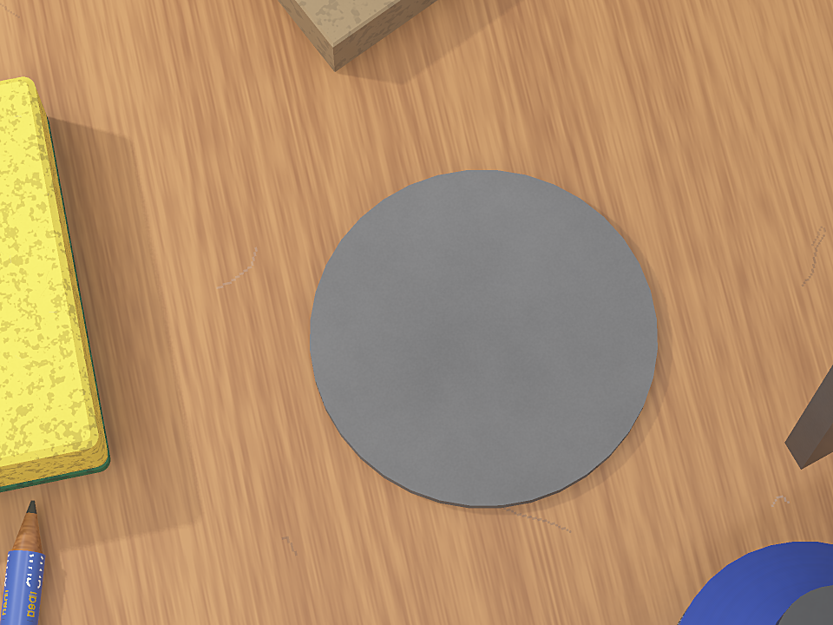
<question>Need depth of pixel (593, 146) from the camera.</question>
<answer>The distance between the lens and pixel (593, 146) is 31 inches.</answer>
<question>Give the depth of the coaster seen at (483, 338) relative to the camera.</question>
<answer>Looking through the camera, the coaster seen at (483, 338) is about 30 inches away.</answer>
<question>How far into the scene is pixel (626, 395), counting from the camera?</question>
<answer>Pixel (626, 395) has a depth from the camera of 30 inches.</answer>
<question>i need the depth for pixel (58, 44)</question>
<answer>The distance between the lens and pixel (58, 44) is 31 inches.</answer>
